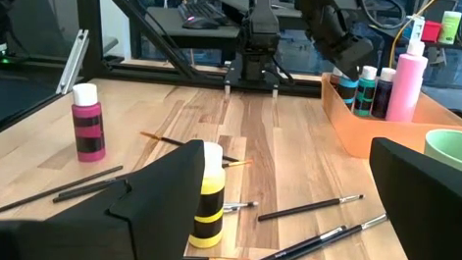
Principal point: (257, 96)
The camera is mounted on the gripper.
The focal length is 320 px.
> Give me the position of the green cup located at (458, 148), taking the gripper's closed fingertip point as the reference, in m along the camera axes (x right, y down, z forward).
(0.208, 0.042, 0.242)
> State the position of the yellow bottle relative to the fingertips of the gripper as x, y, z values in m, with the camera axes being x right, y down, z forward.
(-0.064, 0.114, 0.188)
